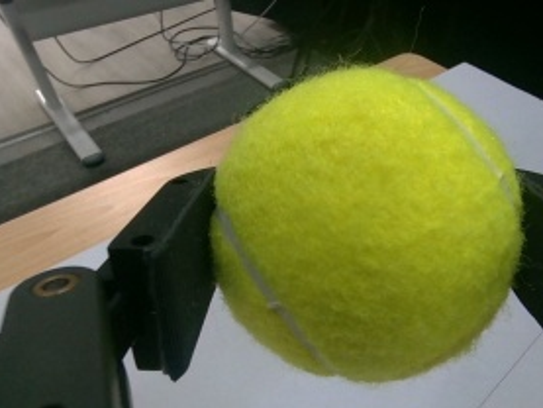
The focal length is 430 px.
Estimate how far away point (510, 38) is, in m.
1.251
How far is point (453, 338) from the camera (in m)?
0.088
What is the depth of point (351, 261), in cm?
8.1
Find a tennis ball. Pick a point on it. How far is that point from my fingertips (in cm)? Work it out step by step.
Where the fingertips would meet: pixel (351, 217), depth ≈ 10.8 cm
Tennis ball: pixel (365, 230), depth ≈ 8.0 cm
Forward = object depth − fingertip depth = 8.0 − 10.8 = -2.8 cm
Right of the fingertips ≈ 0.1 cm
Down from the fingertips ≈ 0.4 cm
Total distance = √(forward² + right² + down²) = √((-2.8)² + 0.1² + 0.4²) = 2.8 cm
